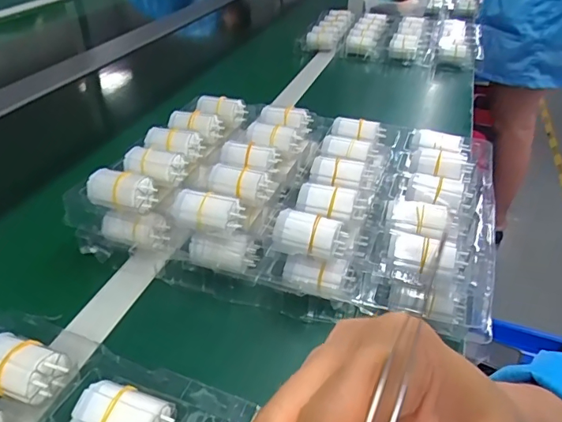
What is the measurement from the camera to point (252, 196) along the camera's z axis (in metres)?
0.459

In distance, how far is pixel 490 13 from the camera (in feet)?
3.727

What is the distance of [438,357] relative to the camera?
0.147 meters

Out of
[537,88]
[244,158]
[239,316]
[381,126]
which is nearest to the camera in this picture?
[239,316]

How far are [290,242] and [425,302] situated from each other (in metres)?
0.126

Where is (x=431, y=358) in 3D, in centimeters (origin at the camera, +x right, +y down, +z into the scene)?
(4.8, 4.7, 14.5)

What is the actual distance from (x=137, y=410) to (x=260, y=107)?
417 millimetres

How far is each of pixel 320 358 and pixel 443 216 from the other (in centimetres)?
29.9

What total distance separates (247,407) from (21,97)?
182.2cm

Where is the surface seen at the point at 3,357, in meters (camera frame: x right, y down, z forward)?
(-0.200, 0.106, 0.347)

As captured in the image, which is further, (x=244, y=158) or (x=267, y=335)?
(x=244, y=158)

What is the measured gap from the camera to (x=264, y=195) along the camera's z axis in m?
0.471

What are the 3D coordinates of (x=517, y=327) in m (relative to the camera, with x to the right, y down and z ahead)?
(0.376, 0.185, 0.720)

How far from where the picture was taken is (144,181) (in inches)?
18.17

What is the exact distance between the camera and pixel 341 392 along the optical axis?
0.421 feet

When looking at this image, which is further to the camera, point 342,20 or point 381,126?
point 342,20

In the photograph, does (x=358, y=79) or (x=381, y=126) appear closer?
(x=381, y=126)

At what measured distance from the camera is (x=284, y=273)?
0.426 m

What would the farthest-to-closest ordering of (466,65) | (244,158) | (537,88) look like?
(537,88) > (466,65) > (244,158)

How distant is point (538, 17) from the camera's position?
1049 millimetres

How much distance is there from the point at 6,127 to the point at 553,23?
1845 mm

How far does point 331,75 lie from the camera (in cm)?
106.5

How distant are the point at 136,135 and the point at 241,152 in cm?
138.9
